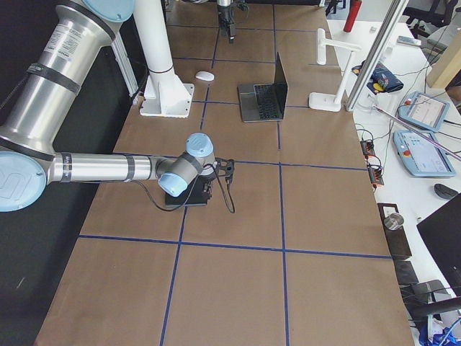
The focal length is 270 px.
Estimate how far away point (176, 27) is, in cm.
194.6
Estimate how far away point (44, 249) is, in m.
0.99
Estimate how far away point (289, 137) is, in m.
1.33
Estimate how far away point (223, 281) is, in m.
0.94
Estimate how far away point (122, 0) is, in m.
0.54
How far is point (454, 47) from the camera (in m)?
1.54
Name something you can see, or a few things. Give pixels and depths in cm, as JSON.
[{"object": "white computer mouse", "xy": [200, 75], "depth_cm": 159.0}, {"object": "aluminium frame post", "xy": [395, 11], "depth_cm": 102.2}, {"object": "metal cup", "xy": [392, 221], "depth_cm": 108.2}, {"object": "navy space pattern pouch", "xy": [382, 79], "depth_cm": 172.3}, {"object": "orange black adapter box", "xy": [368, 148], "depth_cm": 137.9}, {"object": "black box under cup", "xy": [398, 245], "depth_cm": 105.7}]
